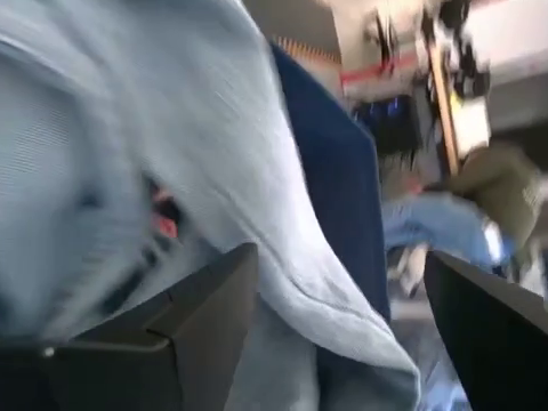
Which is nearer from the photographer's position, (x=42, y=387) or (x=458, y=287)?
(x=42, y=387)

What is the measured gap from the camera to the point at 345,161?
0.36m

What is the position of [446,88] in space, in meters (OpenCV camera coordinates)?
(1.419, -0.960, 2.937)

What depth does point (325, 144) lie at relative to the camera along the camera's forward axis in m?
0.35

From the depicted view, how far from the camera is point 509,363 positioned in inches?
2.62

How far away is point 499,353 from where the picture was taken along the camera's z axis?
0.07 m

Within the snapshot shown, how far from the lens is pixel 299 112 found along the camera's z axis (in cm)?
30.1

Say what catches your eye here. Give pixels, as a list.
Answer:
- denim (112, 136)

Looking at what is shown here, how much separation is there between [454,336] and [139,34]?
15.7 cm

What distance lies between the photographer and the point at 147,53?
15.6cm

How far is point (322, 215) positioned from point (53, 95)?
0.26 m

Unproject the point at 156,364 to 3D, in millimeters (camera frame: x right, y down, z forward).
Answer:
(-16, 23, 54)

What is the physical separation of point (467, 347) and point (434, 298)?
0.057ft

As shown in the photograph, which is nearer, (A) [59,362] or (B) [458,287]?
(A) [59,362]

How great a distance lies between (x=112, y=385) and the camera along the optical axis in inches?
1.73

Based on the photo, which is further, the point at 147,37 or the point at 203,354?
the point at 147,37

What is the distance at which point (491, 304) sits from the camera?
0.236 ft

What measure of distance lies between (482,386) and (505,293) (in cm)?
2.1
